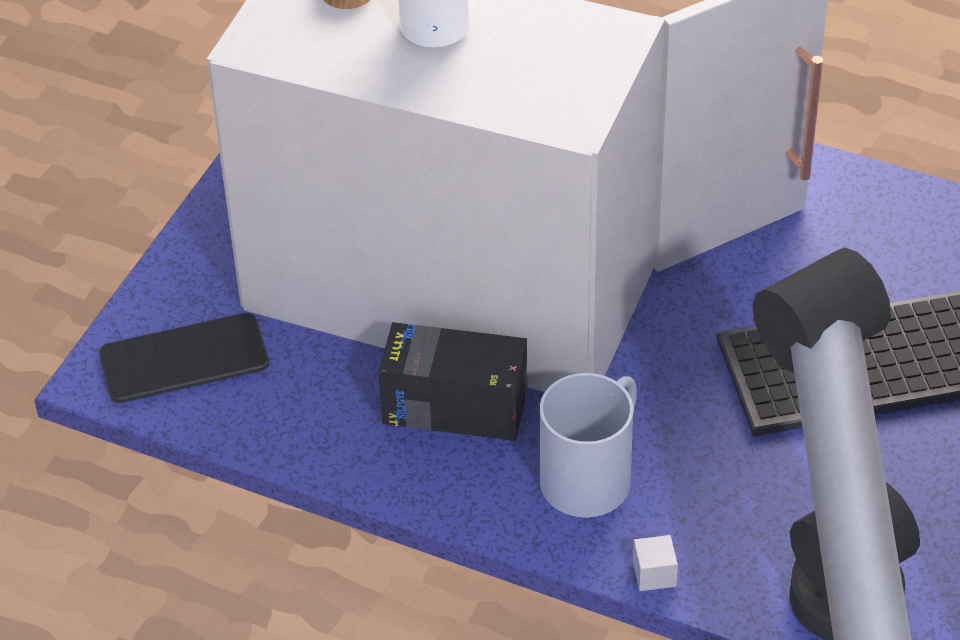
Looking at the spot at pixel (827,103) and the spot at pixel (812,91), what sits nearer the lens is the spot at pixel (812,91).
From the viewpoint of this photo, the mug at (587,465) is 7 feet away.
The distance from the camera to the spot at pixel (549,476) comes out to 7 feet.
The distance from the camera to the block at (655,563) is 7 feet.
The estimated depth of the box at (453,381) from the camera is 8 feet.
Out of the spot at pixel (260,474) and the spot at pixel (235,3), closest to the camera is the spot at pixel (260,474).
